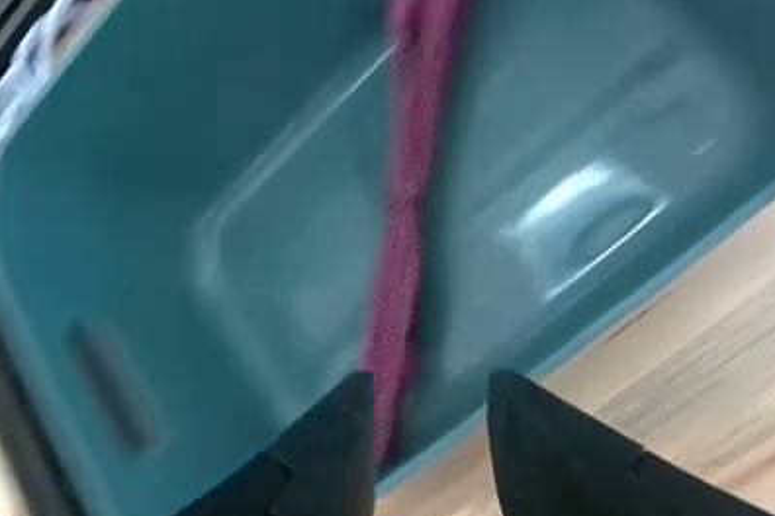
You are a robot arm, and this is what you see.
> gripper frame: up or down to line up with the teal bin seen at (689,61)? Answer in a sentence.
In gripper coordinates, the vertical direction toward the teal bin seen at (689,61) is up.
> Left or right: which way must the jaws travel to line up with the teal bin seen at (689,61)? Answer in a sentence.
Compared with the jaws, the teal bin seen at (689,61) is off to the right.
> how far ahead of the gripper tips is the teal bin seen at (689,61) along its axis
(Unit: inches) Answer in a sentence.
Depth-wise, along the approach, the teal bin seen at (689,61) lies in front of the fingers by 3.9 in.
